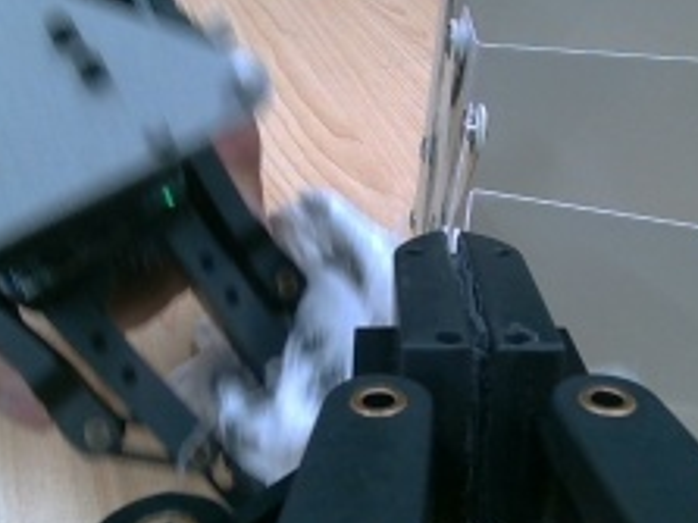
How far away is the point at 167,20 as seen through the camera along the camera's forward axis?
0.443ft

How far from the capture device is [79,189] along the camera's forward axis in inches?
4.25

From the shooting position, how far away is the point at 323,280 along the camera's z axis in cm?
16.5

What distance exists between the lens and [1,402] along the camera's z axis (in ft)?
0.552

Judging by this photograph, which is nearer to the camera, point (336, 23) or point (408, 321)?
point (408, 321)

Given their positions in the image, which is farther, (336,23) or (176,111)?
(336,23)

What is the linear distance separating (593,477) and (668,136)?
0.147m

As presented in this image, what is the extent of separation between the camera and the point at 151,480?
0.262 metres

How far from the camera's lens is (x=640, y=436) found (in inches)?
2.46

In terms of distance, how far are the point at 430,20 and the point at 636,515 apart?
0.496 meters

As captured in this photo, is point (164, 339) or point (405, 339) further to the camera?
point (164, 339)

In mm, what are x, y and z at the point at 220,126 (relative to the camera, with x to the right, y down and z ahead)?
(-21, -22, 115)

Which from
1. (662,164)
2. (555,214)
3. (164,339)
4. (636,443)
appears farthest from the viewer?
(164,339)

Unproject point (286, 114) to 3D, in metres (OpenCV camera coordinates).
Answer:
(-0.038, -0.091, 0.420)

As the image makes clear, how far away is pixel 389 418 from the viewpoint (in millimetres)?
67

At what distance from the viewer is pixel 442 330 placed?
81mm

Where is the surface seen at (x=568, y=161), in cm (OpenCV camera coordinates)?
(6.3, -2.9, 18.9)

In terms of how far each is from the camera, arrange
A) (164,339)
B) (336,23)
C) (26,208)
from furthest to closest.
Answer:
1. (336,23)
2. (164,339)
3. (26,208)

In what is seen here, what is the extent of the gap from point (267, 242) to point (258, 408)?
0.039 meters

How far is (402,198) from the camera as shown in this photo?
370 mm

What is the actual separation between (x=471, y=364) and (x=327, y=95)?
1.239ft

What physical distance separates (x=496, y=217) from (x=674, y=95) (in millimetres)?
78

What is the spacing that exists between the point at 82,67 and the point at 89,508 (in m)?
0.196
